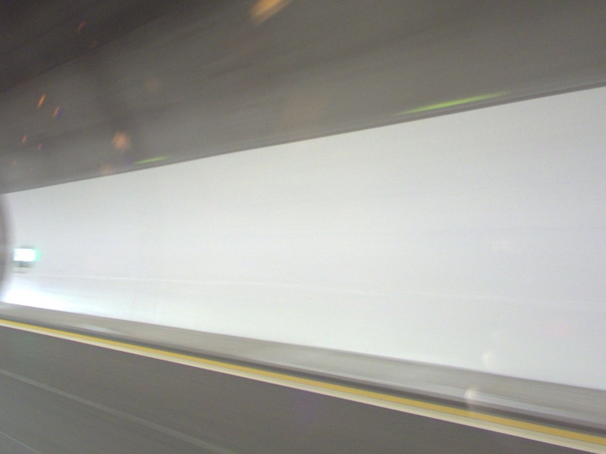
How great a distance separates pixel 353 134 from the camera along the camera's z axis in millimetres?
7036

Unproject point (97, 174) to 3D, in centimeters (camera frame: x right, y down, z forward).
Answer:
(-447, -111, 1053)

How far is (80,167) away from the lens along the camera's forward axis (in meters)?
10.8

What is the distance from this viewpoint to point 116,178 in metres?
10.2

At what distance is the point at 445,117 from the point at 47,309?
10159mm

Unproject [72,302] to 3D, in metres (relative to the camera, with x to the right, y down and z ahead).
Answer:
(-5.40, 1.71, 11.16)

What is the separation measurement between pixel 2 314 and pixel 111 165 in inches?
170

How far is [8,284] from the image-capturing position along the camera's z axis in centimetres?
1319

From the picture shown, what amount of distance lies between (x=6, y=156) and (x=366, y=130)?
32.7ft

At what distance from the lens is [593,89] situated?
18.1 ft

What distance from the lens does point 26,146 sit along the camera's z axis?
11.4m

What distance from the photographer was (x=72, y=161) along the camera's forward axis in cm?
1085

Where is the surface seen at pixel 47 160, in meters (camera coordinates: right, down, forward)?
(-6.09, -1.54, 11.38)

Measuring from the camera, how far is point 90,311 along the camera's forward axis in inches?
415

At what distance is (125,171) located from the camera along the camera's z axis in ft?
32.8

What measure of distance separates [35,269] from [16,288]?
3.47 feet
